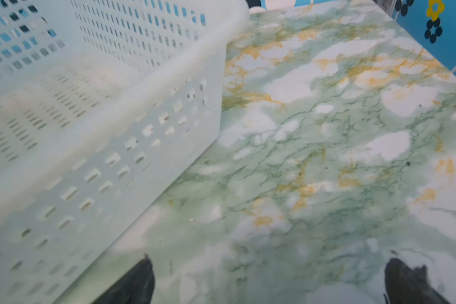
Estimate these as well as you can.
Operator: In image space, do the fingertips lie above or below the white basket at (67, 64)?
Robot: below
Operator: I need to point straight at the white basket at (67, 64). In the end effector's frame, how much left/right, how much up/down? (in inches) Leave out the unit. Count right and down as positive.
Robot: (-10.5, -1.1)
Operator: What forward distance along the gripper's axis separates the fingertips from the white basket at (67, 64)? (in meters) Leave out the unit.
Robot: 0.262
